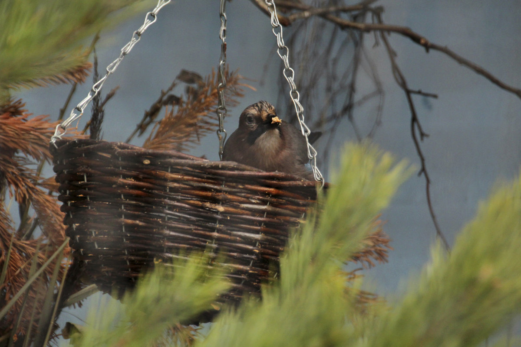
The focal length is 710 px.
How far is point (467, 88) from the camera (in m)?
1.18
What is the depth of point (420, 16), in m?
1.21
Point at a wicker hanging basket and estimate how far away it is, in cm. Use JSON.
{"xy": [172, 212], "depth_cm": 69.4}
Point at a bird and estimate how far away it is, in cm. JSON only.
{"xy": [269, 142], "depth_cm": 92.6}
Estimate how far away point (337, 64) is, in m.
1.27
